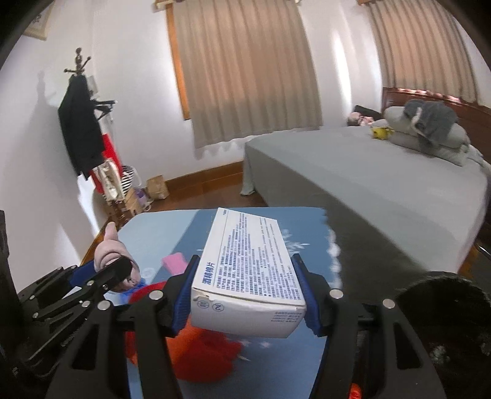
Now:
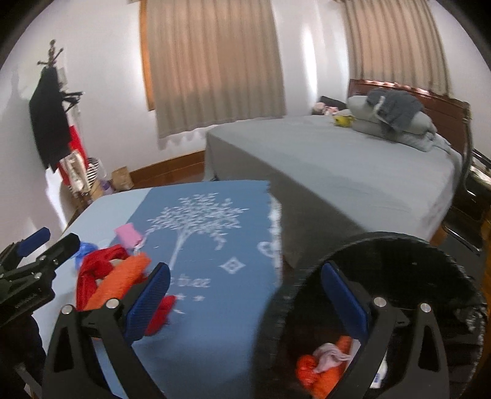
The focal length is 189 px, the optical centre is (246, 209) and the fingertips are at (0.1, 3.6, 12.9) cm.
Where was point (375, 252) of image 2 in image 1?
[428, 292]
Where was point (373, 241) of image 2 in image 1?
[428, 282]
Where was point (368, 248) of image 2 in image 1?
[424, 290]
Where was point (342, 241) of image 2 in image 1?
[396, 277]
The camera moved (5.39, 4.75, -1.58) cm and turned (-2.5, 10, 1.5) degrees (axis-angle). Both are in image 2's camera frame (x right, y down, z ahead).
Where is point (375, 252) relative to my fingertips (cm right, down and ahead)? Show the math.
Same point in image 1: (428, 292)
Lens distortion: too large to triangulate
Depth ≈ 23.1 cm
Right of the camera ≈ 19.5 cm
Down from the camera ≈ 6.5 cm
From the fingertips = (right, down, depth) − fingertips = (19.5, 6.5, 23.1) − (0.1, 3.6, 12.9) = (19.4, 2.9, 10.2) cm
Would the fingertips close on that exact spot? no
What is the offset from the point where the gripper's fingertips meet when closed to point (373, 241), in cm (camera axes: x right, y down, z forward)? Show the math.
Same point in image 1: (428, 282)
Lens distortion: too large to triangulate
Depth ≈ 23.0 cm
Right of the camera ≈ 18.8 cm
Down from the camera ≈ 4.8 cm
From the fingertips = (right, down, depth) − fingertips = (18.8, 4.8, 23.0) − (0.1, 3.6, 12.9) = (18.7, 1.2, 10.1) cm
Would the fingertips close on that exact spot? no
